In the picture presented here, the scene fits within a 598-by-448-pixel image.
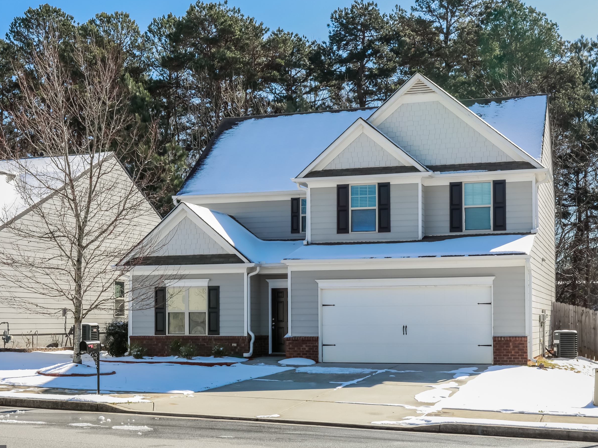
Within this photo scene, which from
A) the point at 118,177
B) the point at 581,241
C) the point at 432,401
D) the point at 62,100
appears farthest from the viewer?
the point at 581,241

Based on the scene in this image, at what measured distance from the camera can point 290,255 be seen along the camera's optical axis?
23256mm

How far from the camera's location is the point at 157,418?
13145 millimetres

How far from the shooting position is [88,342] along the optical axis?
24651 millimetres

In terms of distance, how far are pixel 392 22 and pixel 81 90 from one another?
21290mm

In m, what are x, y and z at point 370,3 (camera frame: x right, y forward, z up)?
(4.86, 48.97, 14.92)

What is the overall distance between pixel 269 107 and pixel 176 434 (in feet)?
124

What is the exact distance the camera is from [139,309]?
78.1 ft

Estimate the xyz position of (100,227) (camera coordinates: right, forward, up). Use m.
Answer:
(-5.58, 20.64, -0.11)

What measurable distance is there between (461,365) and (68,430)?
41.1 ft

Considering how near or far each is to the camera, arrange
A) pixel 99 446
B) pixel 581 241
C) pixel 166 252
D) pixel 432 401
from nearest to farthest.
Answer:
pixel 99 446 → pixel 432 401 → pixel 166 252 → pixel 581 241

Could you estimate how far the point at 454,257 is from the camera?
2081cm

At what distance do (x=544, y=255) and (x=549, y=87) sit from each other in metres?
20.7

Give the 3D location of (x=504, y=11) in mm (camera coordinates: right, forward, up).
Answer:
(12838, 45122, 13266)

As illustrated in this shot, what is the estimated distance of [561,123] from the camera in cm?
4272

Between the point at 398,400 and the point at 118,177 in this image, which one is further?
the point at 118,177

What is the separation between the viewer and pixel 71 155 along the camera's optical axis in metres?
24.9

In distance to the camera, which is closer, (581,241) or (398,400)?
(398,400)

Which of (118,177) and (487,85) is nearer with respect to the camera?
(118,177)

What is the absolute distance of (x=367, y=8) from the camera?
48.6m

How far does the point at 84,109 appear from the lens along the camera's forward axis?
25.6 metres

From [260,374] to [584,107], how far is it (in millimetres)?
30555

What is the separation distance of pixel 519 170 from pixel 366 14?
2873 centimetres
